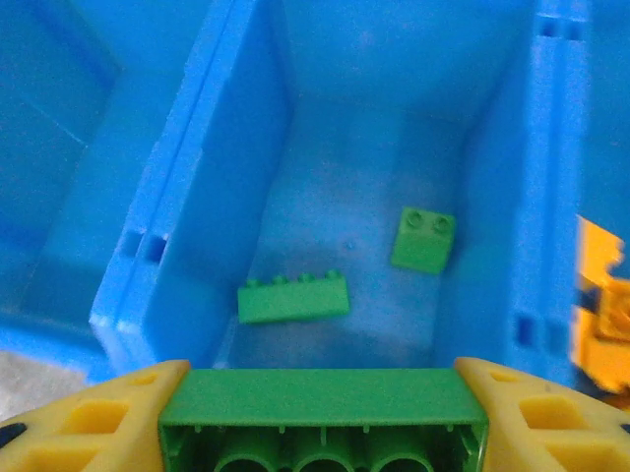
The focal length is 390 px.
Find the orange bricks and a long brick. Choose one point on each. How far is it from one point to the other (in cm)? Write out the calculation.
Orange bricks: pixel (600, 295), depth ≈ 21.3 cm
Long brick: pixel (323, 408), depth ≈ 7.1 cm
Offset across the image ≈ 15.8 cm
Depth offset = 21.3 - 7.1 = 14.2 cm
Straight-line distance = sqrt(offset across the image^2 + depth offset^2) = sqrt(15.8^2 + 14.2^2) = 21.2 cm
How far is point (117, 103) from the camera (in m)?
0.307
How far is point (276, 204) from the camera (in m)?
0.272
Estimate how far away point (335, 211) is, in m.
0.267
